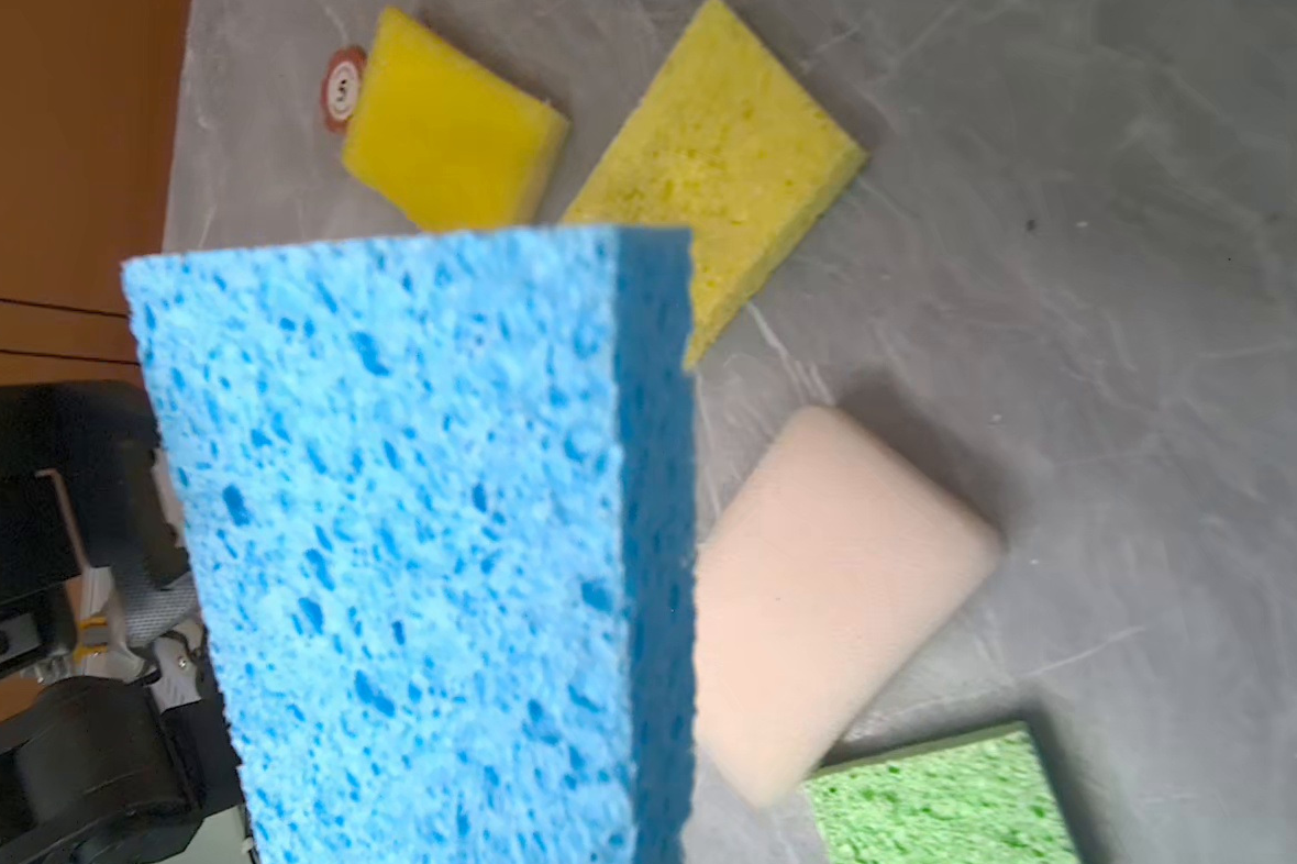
[request] If you removed whichever of the smooth pale sponge at pixel (841, 560) or the blue sponge at pixel (423, 405) is further left in the image, which would remain? Answer in JSON.
[reply] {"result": "the smooth pale sponge"}
[request] Suppose the image is cut down the middle and the two halves trade places. Would the yellow smooth sponge at pixel (453, 143) then sit in the right-hand half? Answer in JSON.
[reply] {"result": "yes"}
[request] Which arrow key, left or right, moves a cursor on this image from the yellow smooth sponge at pixel (453, 143) toward the smooth pale sponge at pixel (841, 560)? Answer in JSON.
[reply] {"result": "right"}
[request] With view-space z negative in front of the camera, would the blue sponge at pixel (423, 405) or the yellow smooth sponge at pixel (453, 143) have a z of smaller magnitude? Answer the yellow smooth sponge at pixel (453, 143) or the blue sponge at pixel (423, 405). Answer in JSON.
[reply] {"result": "the blue sponge"}
